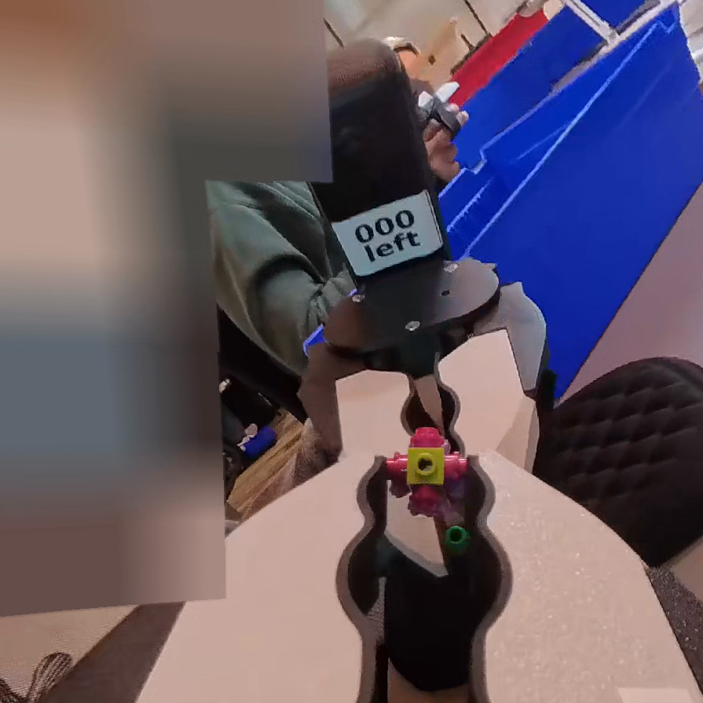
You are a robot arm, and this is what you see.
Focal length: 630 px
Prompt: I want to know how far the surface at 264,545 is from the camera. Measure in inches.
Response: Roughly 3.8 inches.

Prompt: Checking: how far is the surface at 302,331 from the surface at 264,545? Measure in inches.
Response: Roughly 33.5 inches.

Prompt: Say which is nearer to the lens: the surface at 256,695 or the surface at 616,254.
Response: The surface at 256,695.

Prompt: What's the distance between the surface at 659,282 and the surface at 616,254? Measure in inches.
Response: Roughly 1.2 inches.

